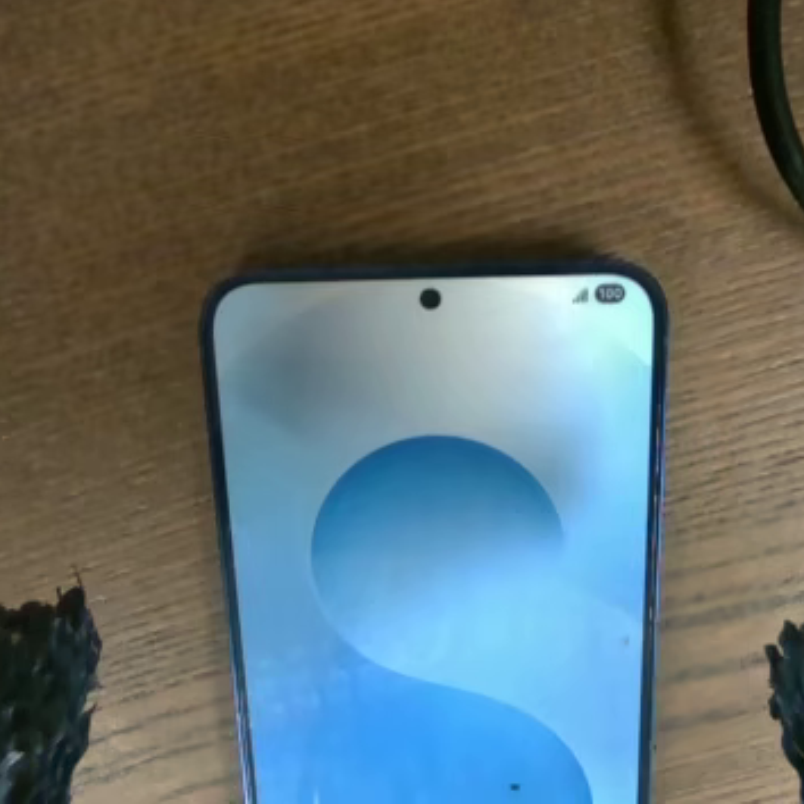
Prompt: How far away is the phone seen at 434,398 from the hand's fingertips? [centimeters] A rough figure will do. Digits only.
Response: 5

